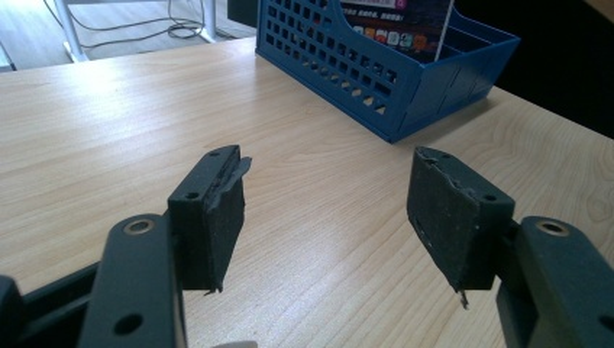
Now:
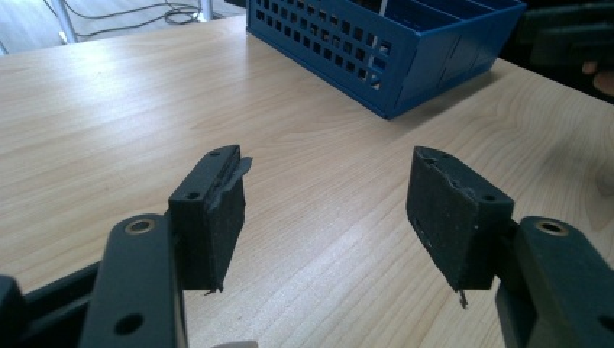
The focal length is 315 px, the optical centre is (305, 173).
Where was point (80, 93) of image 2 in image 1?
[98, 109]
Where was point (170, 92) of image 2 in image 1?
[183, 110]
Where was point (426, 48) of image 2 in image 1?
[429, 78]
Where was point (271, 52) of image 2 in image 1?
[279, 74]
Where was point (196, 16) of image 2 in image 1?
[199, 32]
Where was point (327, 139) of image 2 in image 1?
[334, 161]
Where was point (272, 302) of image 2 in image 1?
[285, 317]
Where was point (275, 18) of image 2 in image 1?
[285, 42]
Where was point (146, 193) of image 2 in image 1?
[163, 209]
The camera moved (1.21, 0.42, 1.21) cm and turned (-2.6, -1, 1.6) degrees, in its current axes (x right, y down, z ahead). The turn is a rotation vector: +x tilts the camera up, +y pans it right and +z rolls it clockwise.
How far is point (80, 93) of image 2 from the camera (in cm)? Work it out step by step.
Same point in image 1: (98, 109)
Lens distortion: small
Corrected for the turn = (98, 109) rotated by (2.6, 1, -1.6) degrees = (102, 101)
Parallax in x = 102 - 80 = 22 px
Pixels from centre = 102 - 305 = -203 px
Depth = (focal length * move right - pixels from centre * move ahead) / parallax = (315 * 1.21 - (-203) * 1.21) / 22 = (381.15 - (-245.63)) / 22 = 626.78 / 22 = 28.5 cm
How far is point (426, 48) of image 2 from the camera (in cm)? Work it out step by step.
Same point in image 1: (429, 78)
Lens distortion: small
Corrected for the turn = (429, 78) rotated by (2.6, 1, -1.6) degrees = (434, 58)
Parallax in y = 58 - 48 = 10 px
Pixels from centre = 58 - 173 = -115 px
Depth = (focal length * move down - pixels from centre * move ahead) / parallax = (315 * 0.42 - (-115) * 1.21) / 10 = (132.3 - (-139.15)) / 10 = 271.45 / 10 = 27.1 cm
